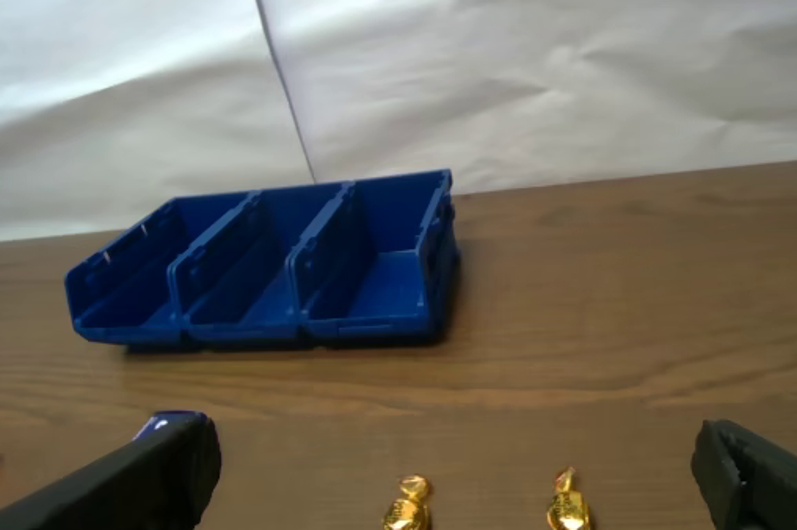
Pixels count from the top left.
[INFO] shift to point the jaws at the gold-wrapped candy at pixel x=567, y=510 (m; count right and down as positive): 0.05, 0.14
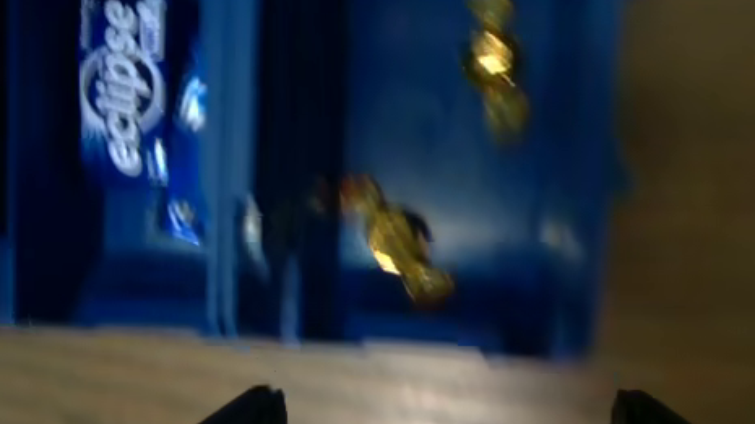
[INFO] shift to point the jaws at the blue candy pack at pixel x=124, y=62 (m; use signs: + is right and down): -0.12, -0.04
